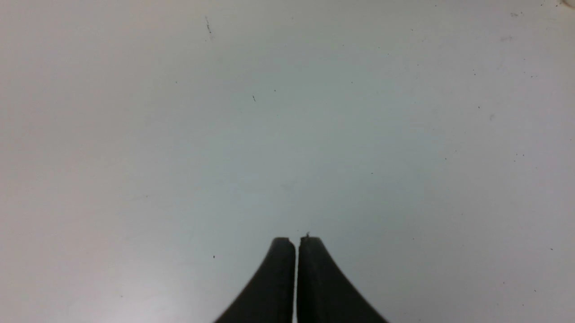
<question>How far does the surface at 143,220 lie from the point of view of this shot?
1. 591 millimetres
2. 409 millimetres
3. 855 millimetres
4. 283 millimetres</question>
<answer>4. 283 millimetres</answer>
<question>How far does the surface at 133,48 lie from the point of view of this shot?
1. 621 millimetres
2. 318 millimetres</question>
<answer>2. 318 millimetres</answer>
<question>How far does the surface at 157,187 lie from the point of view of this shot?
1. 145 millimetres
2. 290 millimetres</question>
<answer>2. 290 millimetres</answer>
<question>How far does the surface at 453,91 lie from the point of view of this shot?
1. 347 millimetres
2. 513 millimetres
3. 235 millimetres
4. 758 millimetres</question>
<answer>1. 347 millimetres</answer>
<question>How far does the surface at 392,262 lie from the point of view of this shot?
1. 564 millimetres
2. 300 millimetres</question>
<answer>2. 300 millimetres</answer>
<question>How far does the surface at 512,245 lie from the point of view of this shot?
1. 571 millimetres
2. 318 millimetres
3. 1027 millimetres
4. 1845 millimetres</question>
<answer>2. 318 millimetres</answer>
